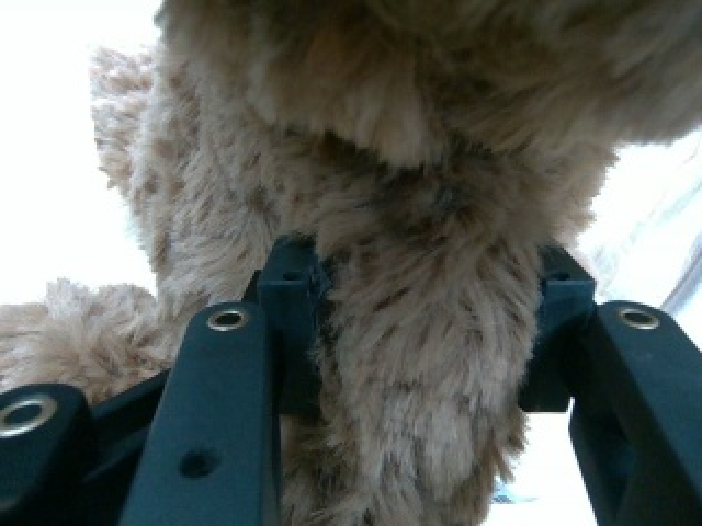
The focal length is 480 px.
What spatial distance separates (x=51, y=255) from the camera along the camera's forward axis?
0.20 m

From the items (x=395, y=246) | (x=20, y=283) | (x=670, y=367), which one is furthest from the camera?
(x=20, y=283)

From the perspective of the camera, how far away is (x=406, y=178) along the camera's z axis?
81mm

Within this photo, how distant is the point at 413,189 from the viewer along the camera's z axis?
8.1 centimetres

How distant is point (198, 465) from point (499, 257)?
54 millimetres

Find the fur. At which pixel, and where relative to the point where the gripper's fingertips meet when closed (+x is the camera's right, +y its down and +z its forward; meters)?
[431,220], offset (0.002, -0.003, -0.027)

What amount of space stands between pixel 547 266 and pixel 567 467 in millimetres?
116

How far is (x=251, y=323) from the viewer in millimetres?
72

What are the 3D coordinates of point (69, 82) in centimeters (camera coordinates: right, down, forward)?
(-15.8, -10.2, 27.7)

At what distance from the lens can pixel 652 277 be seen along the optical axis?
0.682 feet

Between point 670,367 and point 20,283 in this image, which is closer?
point 670,367

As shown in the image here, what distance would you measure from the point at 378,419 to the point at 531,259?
0.04 m

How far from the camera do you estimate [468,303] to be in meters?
0.08

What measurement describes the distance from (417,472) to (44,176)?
0.755ft

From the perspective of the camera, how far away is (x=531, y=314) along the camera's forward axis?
0.08 meters

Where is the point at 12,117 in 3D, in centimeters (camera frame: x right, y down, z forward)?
(-17.4, -7.5, 25.5)

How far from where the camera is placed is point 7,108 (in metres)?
0.26
